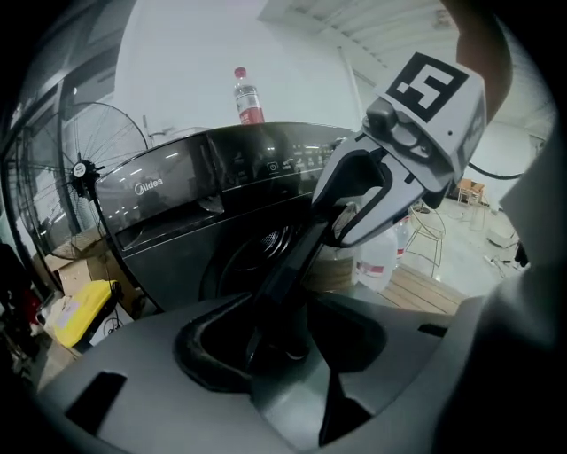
Prompt: Which is further into the scene, the spot at pixel x=392, y=222 or the spot at pixel x=228, y=176?
Response: the spot at pixel x=228, y=176

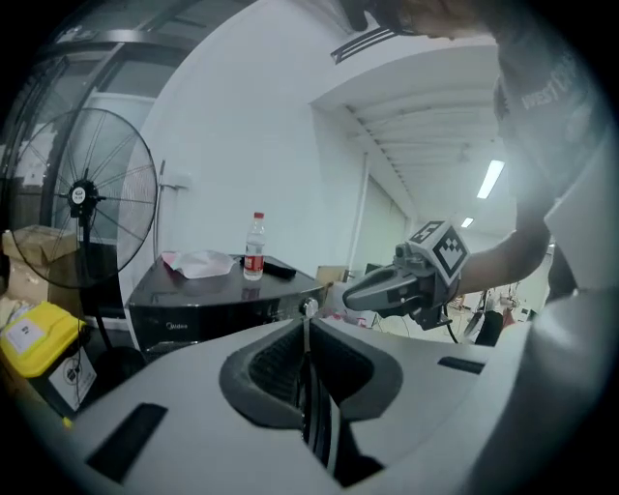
Prompt: Which is further into the scene, the machine at pixel x=223, y=301 or the spot at pixel x=220, y=260?
Response: the spot at pixel x=220, y=260

